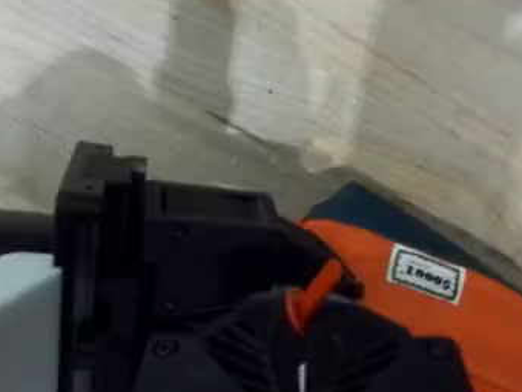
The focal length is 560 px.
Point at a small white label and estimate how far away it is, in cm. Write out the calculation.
Pixel: (422, 272)
Endpoints: (390, 261), (462, 286)
Size in pixels = √((462 - 390)² + (286 - 261)²) = 76 px
True size ≈ 3.2 cm
Depth = focal length · true size / size in pixels = 560 · 3.2 / 76 = 23.6 cm
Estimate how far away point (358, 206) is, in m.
0.283
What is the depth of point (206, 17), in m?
0.269
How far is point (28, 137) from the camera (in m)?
0.299
